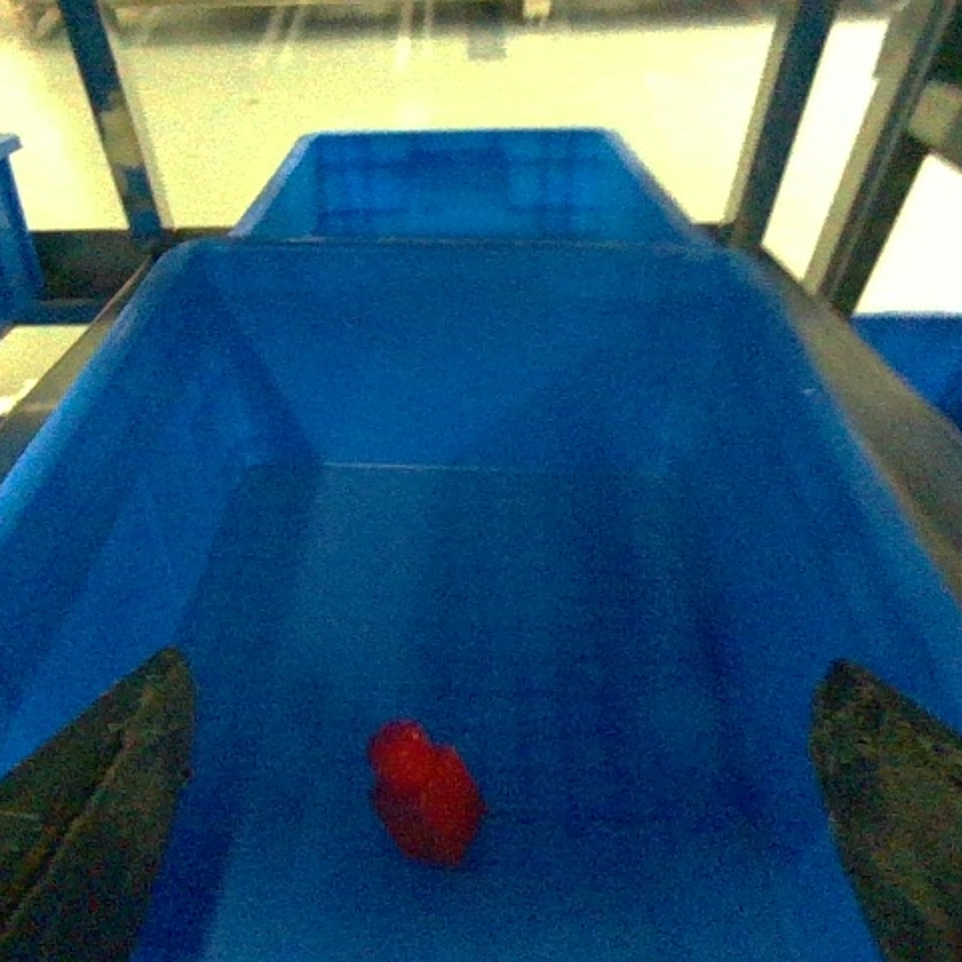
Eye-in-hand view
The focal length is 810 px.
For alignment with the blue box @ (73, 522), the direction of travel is left.
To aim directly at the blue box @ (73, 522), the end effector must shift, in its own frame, down.
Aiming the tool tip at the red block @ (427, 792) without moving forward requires 1 centimeter left and 19 centimeters down.
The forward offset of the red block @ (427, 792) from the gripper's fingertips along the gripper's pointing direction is 14 centimeters.
